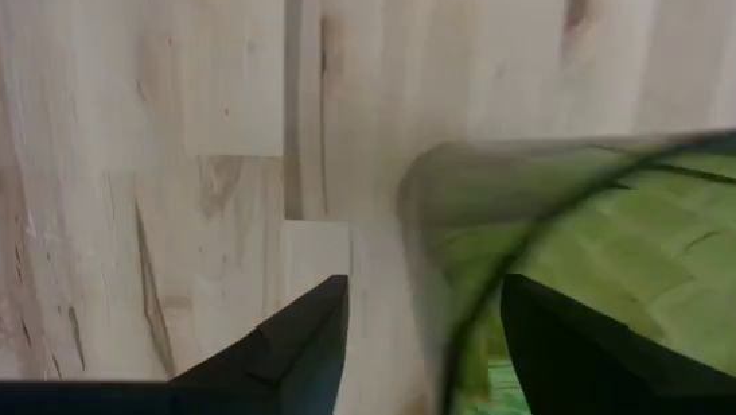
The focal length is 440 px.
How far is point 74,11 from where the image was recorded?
0.186 meters

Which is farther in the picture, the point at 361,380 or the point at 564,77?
the point at 361,380

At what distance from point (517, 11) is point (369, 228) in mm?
122

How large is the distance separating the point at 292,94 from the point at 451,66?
7.4cm

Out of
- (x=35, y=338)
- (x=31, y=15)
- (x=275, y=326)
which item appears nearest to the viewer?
(x=275, y=326)

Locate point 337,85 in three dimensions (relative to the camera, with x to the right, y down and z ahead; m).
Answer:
(-0.014, -0.055, 0.199)

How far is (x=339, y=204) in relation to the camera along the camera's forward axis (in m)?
0.211

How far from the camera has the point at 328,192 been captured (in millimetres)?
210

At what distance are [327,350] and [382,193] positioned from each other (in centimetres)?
13.7

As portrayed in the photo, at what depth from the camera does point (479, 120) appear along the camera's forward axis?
8.17 inches

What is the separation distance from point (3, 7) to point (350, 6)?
0.466ft

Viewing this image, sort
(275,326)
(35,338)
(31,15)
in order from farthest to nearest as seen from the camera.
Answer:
(35,338) → (31,15) → (275,326)

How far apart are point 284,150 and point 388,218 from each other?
59 millimetres

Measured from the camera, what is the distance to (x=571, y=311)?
0.079 metres

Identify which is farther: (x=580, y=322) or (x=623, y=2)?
(x=623, y=2)

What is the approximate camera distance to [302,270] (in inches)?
8.54

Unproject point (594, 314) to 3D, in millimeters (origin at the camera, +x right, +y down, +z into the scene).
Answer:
(42, 20, 77)

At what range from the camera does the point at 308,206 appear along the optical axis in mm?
211

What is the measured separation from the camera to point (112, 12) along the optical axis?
0.606 feet

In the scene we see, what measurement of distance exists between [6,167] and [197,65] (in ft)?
0.320

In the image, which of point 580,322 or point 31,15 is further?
point 31,15

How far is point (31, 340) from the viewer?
8.59 inches

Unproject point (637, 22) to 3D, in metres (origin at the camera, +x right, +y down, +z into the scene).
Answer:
(0.128, -0.088, 0.202)
